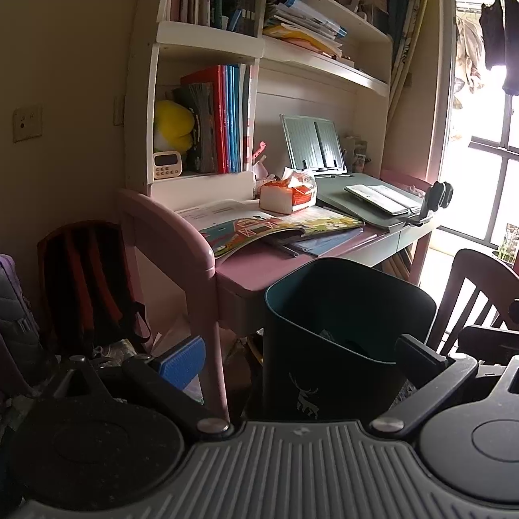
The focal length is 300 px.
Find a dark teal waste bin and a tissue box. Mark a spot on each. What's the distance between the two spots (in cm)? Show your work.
Dark teal waste bin: at (338, 316), depth: about 54.5 cm
Tissue box: at (291, 193), depth: about 64.5 cm
Difference in the image plane: about 26.8 cm
Depth difference = 64.5 - 54.5 = 10.0 cm
Total distance = sqrt(difference in the image plane^2 + depth difference^2) = sqrt(26.8^2 + 10.0^2) = 28.6 cm
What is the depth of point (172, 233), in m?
0.453
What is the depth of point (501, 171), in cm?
220.8
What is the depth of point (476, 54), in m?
1.555
